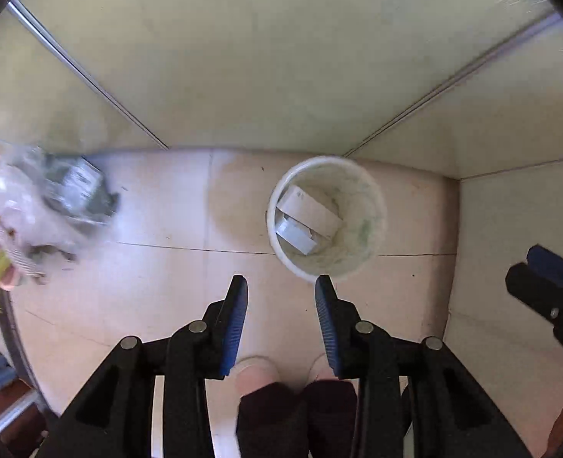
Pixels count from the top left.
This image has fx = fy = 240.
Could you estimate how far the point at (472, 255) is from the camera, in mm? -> Approx. 424 mm
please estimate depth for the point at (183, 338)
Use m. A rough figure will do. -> Approx. 0.07 m
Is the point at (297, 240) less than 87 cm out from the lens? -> Yes
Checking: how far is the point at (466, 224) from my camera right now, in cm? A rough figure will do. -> Approx. 45 cm
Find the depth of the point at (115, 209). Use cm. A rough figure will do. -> Approx. 43 cm
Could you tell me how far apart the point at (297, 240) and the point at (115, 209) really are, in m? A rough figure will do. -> Approx. 0.40 m
